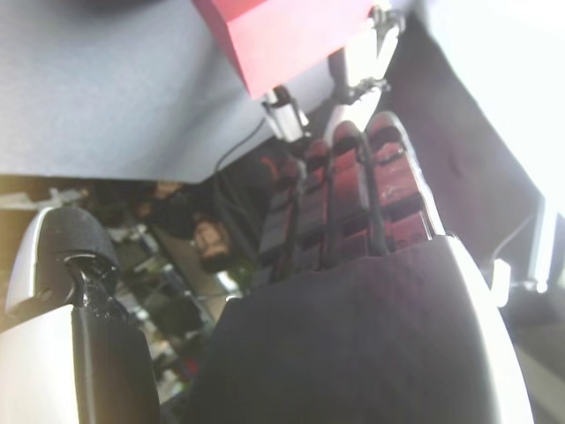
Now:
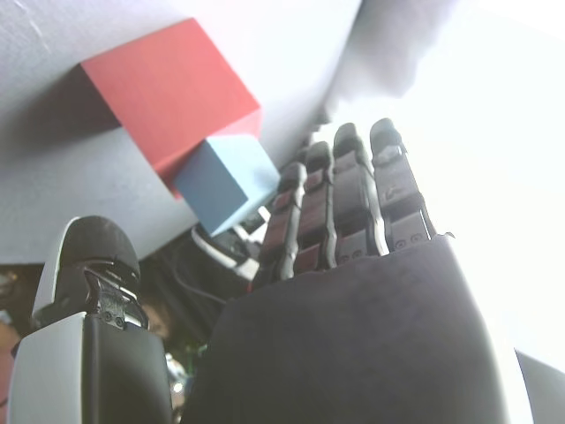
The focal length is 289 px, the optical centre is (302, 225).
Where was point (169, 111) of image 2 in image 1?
out of view
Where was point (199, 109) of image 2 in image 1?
out of view
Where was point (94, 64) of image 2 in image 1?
out of view
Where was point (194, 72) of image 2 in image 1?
out of view
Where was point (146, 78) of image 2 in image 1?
out of view
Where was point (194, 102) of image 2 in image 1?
out of view
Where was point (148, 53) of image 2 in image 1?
out of view
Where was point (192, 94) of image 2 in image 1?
out of view
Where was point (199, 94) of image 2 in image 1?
out of view
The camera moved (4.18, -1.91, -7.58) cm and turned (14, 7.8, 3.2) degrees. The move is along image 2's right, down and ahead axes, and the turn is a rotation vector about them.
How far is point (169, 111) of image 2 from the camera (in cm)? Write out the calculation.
Match in image 1: out of view, so can't triangulate
Estimated depth ≈ 23.4 cm
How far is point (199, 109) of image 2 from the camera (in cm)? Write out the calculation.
Match in image 1: out of view, so can't triangulate
Estimated depth ≈ 23.8 cm
